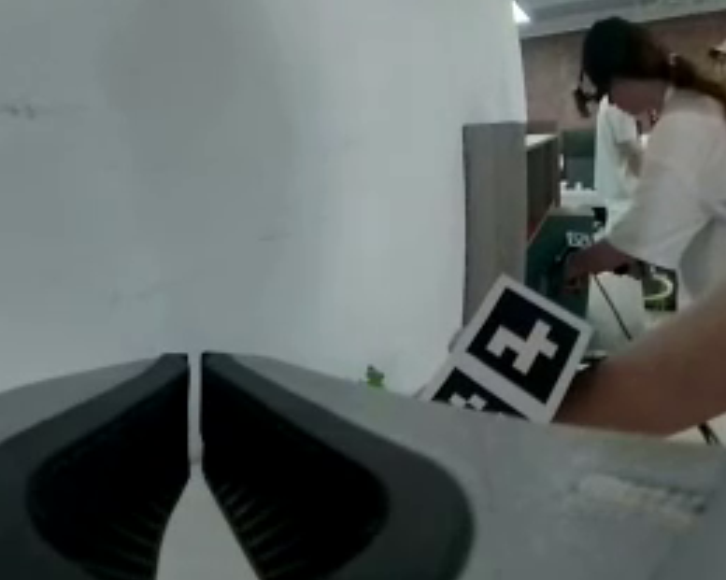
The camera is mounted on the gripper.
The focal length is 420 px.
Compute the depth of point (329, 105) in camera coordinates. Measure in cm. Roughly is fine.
49
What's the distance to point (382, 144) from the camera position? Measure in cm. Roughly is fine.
62
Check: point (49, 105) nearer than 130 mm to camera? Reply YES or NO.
NO
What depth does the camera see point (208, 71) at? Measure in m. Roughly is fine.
0.32
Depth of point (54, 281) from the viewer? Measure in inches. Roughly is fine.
10
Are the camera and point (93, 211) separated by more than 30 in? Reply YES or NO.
NO
